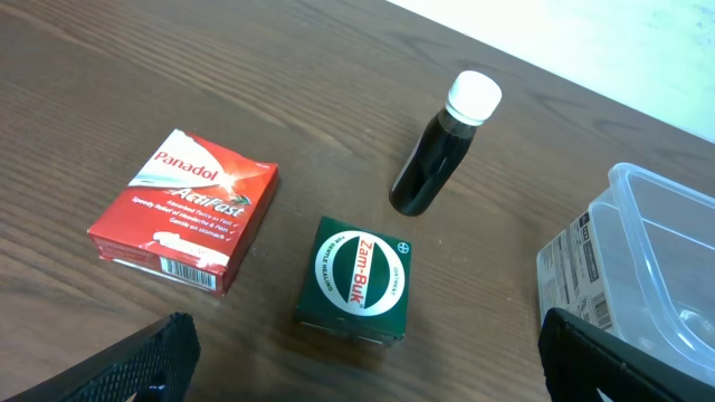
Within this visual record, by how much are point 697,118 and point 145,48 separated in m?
0.74

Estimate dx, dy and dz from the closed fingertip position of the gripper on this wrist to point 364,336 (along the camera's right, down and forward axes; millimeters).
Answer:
(4, 44, 114)

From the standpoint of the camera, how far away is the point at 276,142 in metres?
0.29

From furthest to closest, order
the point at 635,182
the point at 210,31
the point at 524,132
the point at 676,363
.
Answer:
the point at 524,132 > the point at 210,31 > the point at 635,182 > the point at 676,363

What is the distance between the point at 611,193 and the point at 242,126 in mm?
277

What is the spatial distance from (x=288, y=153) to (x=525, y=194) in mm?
226

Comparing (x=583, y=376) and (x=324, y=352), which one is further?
(x=324, y=352)

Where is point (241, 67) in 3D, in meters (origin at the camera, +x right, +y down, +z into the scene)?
(-0.111, -0.127, 0.341)

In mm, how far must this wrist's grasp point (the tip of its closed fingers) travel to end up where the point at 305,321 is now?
120

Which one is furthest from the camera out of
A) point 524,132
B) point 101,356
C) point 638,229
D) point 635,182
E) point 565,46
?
point 565,46

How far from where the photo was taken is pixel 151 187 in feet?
0.67

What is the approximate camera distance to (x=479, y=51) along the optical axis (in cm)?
51.9

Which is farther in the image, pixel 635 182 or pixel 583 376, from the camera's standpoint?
pixel 635 182

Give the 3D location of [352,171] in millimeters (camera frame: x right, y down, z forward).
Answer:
(-6, -25, 300)

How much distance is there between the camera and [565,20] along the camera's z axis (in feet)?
1.63

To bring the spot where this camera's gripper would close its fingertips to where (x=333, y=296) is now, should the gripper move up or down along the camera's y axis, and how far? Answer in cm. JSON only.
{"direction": "down", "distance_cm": 1.9}

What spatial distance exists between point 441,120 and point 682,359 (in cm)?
17.5

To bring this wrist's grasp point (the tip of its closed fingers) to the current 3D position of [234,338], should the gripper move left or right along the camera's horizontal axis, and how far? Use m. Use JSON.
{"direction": "left", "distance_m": 0.068}

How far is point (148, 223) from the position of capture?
19.1 centimetres

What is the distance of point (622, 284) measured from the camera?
0.21 m

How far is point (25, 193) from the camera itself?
212 millimetres

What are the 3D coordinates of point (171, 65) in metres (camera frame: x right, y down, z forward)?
(-0.165, -0.120, 0.315)

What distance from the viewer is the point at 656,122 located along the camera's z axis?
552 millimetres

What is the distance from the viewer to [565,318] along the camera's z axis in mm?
85

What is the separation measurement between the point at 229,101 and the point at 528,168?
301 mm

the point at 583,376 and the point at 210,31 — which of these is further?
the point at 210,31

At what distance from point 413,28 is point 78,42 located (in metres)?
0.39
